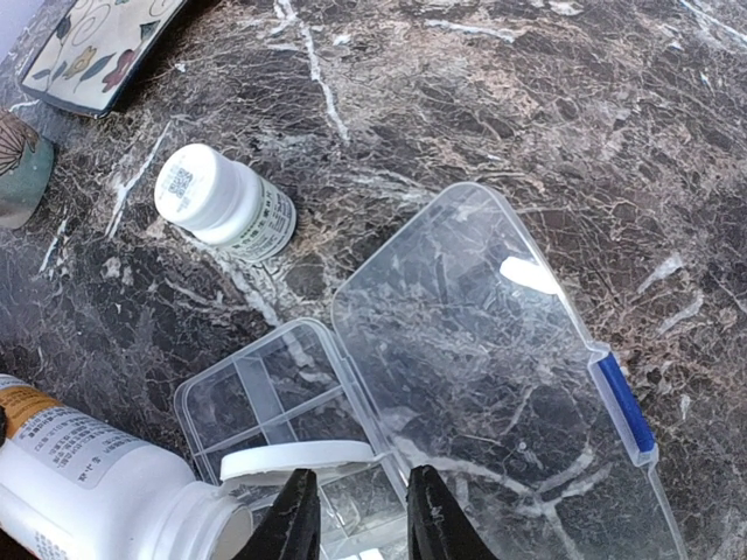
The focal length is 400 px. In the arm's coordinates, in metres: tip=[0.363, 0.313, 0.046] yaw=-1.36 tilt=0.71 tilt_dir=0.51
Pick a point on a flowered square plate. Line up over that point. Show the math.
Flowered square plate: at (91, 55)
Where the gripper would land: (389, 458)
Error right in the picture ≈ -0.217 m
Error up in the picture ≈ 0.247 m
Picture right, in the arm's axes = (cos(yaw), sin(yaw)) = (cos(-1.36), sin(-1.36)) = (0.209, -0.978)
Picture up, in the arm's axes = (-sin(yaw), cos(yaw)) = (0.978, 0.209)
Move = error right * picture right + error up * picture up = -0.217 * (0.209, -0.978) + 0.247 * (0.978, 0.209) = (0.196, 0.264) m
Goal = tip + move = (0.363, 0.313) + (0.196, 0.264) = (0.559, 0.577) m
Length of the move = sqrt(0.196^2 + 0.264^2) = 0.329 m
Lined up before the move (within 0.02 m)? 0.329 >= 0.02, so no
